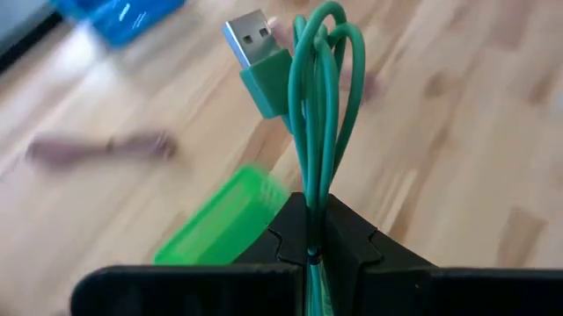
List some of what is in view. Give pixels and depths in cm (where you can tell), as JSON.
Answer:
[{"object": "green USB plug", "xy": [256, 53], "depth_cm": 8.7}, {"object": "green cable", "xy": [318, 114]}]

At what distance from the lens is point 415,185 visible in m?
0.294

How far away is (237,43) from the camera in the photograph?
0.280 feet

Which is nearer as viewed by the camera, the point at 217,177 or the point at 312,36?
the point at 312,36

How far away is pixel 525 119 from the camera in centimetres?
32.4

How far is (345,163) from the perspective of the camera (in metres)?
0.302

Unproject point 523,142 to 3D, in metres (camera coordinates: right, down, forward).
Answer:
(0.268, -0.020, 0.314)

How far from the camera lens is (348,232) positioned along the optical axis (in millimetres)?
73

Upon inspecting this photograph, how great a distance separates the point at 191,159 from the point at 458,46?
0.358 metres

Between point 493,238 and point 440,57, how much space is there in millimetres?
220

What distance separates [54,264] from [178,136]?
0.538 feet

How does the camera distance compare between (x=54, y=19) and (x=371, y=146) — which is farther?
(x=54, y=19)

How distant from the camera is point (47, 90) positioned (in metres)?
0.326

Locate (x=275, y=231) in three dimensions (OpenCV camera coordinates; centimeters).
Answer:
(-0.2, 1.8, 7.4)

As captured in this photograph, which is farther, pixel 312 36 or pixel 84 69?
pixel 84 69

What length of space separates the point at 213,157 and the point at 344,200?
0.469ft

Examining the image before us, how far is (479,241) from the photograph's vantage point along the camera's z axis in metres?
0.275

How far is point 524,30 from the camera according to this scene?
373 millimetres
